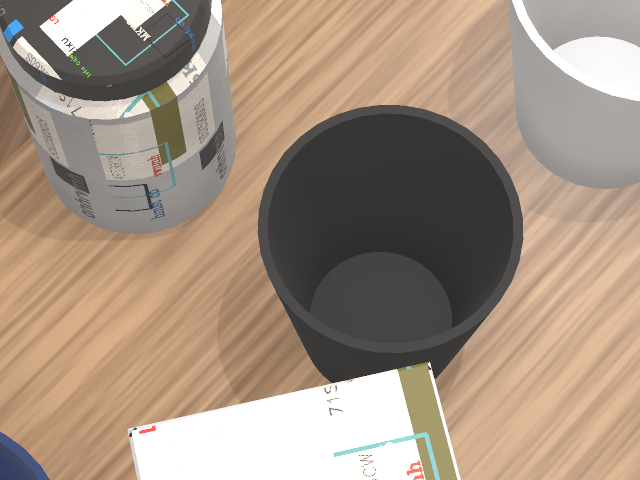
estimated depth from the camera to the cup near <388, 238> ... 61.2 centimetres
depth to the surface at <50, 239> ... 62.7 centimetres
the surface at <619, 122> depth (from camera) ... 55.6 centimetres
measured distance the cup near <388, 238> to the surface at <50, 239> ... 12.1 centimetres
